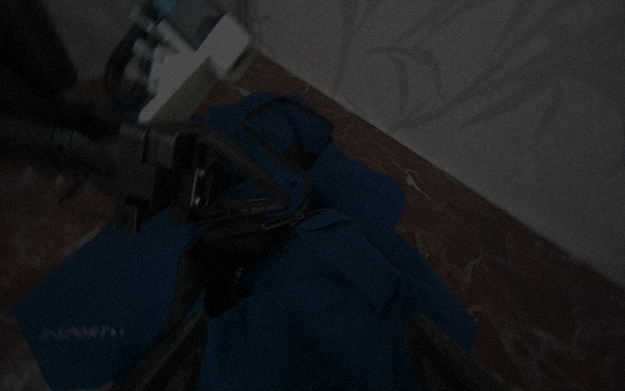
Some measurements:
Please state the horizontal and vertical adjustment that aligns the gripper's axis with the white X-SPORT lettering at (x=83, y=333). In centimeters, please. left: 21.4 and down: 12.0
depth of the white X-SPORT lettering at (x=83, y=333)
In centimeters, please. 21.4
